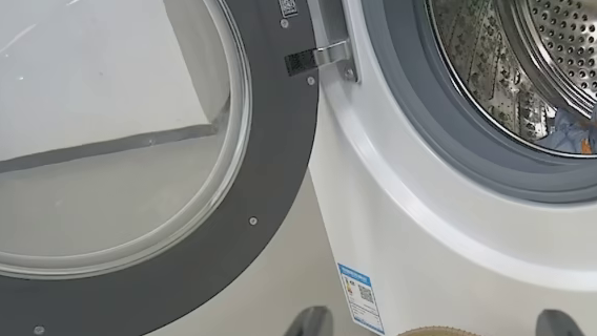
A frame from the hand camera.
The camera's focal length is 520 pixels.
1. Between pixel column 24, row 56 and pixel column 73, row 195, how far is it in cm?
10.5 centimeters
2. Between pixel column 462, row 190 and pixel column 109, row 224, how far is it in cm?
31.0 centimeters
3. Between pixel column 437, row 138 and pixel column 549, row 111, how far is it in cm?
22.9 centimeters
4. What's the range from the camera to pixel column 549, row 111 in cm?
61.5 centimeters
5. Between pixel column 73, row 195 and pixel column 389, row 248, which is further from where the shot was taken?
pixel column 389, row 248
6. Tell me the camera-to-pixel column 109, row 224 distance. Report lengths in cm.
46.2 centimeters
